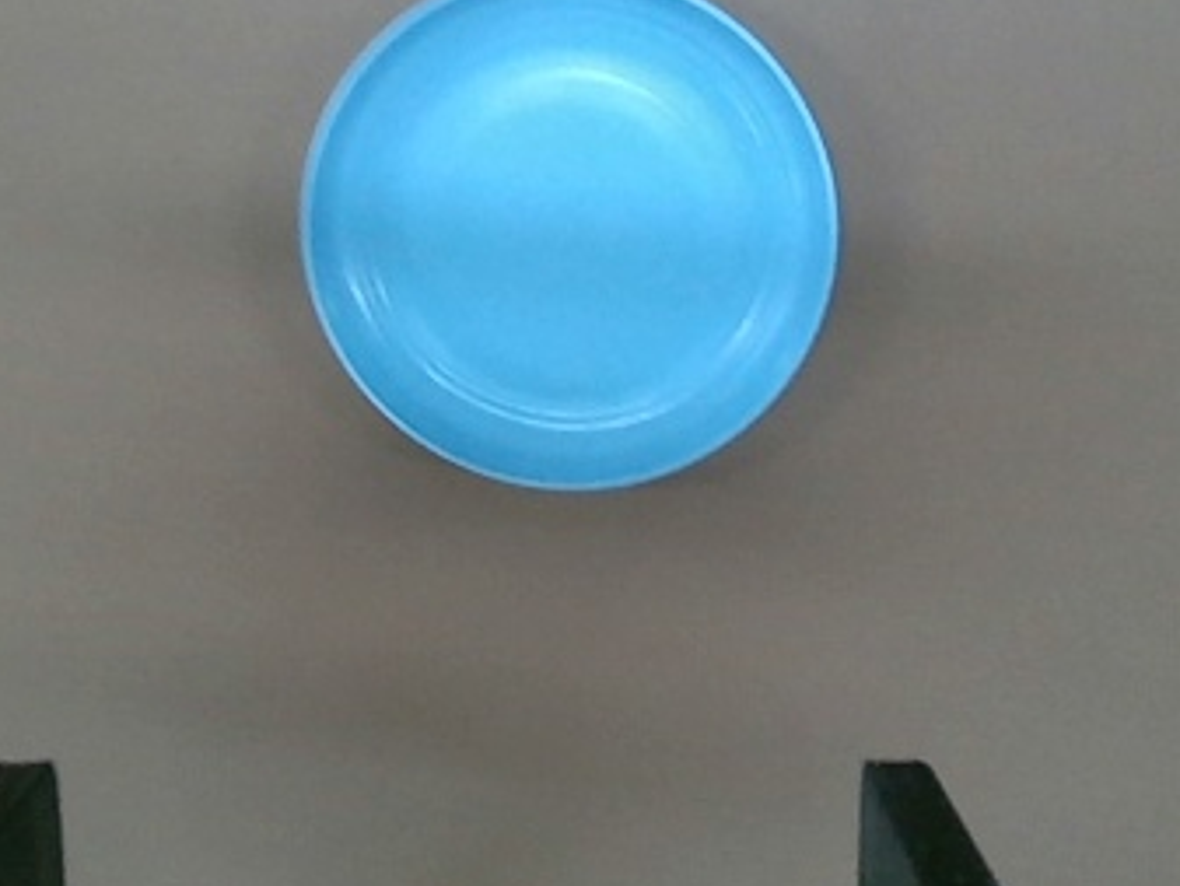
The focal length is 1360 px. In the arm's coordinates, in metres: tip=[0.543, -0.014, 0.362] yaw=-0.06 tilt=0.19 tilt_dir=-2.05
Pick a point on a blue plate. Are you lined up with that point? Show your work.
Blue plate: at (565, 229)
Going straight down, the gripper lands at: (596, 195)
Gap right in the image ≈ -0.011 m
Gap up in the image ≈ -0.013 m
Image right, in the arm's axes = (cos(yaw), sin(yaw)) = (cos(-0.06), sin(-0.06)) = (0.998, -0.060)
Image up, in the arm's axes = (-sin(yaw), cos(yaw)) = (0.060, 0.998)
Move = gap right * image right + gap up * image up = -0.011 * (0.998, -0.060) + (-0.013) * (0.060, 0.998) = (-0.012, -0.012) m
New position = tip + move = (0.543, -0.014) + (-0.012, -0.012) = (0.531, -0.026) m
Distance to move = sqrt((-0.012)^2 + (-0.012)^2) = 0.017 m
Lined up (within 0.02 m)? 0.017 < 0.02, so yes
